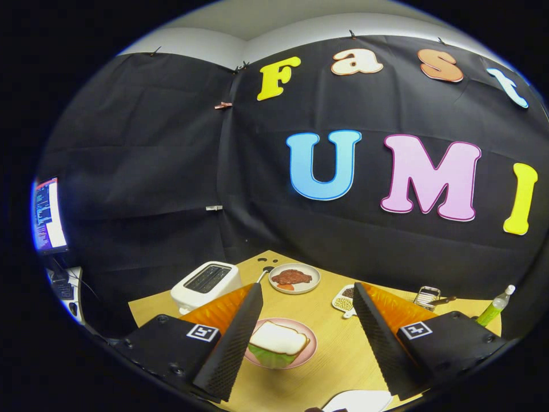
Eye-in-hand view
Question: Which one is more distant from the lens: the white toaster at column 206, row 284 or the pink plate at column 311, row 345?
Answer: The white toaster.

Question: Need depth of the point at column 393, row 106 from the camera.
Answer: 0.456 m.

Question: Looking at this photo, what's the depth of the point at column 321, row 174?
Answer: 0.717 m.

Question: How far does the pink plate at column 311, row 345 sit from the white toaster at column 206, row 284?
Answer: 0.319 m.

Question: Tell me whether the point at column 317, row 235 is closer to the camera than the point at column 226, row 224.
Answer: Yes.

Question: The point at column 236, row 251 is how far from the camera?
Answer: 1.201 m.

